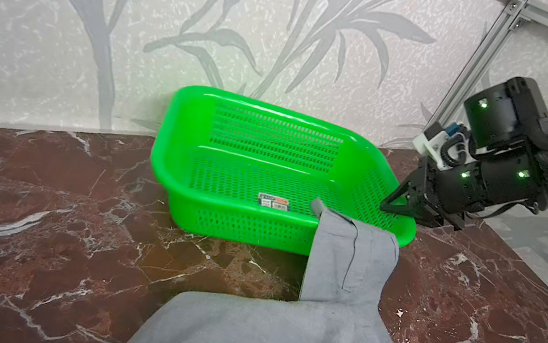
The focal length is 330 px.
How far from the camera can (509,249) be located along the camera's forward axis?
0.704 meters

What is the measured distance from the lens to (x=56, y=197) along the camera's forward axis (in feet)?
1.394

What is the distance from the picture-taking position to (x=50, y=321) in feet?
1.020

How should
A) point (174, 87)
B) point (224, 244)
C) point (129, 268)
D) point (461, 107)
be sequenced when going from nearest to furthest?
point (129, 268), point (224, 244), point (174, 87), point (461, 107)

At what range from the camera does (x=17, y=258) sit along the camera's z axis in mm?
348

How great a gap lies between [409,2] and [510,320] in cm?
57.7

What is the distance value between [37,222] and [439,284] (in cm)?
60.2

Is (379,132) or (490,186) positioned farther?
(379,132)

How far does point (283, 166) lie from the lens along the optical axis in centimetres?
63.6

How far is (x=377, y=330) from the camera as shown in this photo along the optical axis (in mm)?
403

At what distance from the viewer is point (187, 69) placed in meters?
0.590

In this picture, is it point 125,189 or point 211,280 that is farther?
point 125,189

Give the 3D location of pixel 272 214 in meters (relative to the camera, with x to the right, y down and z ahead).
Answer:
(-0.003, 0.051, 0.405)

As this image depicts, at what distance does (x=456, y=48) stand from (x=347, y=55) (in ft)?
0.991

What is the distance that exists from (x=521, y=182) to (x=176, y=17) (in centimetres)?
51.5

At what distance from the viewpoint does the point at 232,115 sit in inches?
22.82

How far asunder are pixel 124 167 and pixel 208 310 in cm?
30.0

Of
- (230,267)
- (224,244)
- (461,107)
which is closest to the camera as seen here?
(230,267)

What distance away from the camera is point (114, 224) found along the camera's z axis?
0.422m

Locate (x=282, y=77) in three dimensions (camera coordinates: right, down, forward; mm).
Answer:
(16, -171, 674)

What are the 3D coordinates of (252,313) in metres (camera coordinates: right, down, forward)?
(-0.021, 0.130, 0.306)

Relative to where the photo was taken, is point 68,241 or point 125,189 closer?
point 68,241

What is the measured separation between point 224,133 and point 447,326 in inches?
18.31
